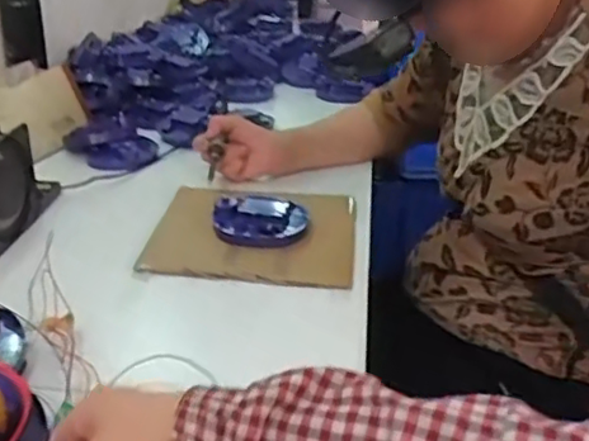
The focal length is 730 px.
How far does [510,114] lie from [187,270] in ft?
1.19

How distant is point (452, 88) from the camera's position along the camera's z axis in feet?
2.93

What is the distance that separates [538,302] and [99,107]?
709 millimetres

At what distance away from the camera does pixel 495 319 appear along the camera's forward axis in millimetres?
801

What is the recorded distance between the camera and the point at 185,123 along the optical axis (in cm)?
109.4

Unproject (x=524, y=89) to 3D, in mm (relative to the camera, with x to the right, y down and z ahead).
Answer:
(227, -130, 731)

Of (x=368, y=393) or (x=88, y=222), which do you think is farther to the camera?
(x=88, y=222)

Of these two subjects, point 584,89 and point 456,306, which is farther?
point 456,306

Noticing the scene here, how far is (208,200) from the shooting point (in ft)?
2.85

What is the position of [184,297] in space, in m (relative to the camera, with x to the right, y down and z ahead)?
(-0.111, 0.078, 0.731)

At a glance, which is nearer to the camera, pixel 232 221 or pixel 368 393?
pixel 368 393

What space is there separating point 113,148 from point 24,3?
285 mm

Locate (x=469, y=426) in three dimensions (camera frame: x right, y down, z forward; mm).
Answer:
(81, 96, 342)

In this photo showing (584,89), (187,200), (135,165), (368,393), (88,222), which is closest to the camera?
(368,393)

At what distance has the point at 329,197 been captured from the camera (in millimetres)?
907

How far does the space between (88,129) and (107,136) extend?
41 mm

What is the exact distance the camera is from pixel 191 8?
5.996 ft

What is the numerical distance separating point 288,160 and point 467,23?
0.34 metres

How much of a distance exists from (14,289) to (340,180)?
0.43 m

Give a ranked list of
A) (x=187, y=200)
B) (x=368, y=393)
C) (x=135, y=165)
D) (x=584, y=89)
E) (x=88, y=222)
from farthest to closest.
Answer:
(x=135, y=165)
(x=187, y=200)
(x=88, y=222)
(x=584, y=89)
(x=368, y=393)

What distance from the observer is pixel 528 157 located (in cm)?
72.7

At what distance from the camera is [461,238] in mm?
869

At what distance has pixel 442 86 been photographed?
929mm
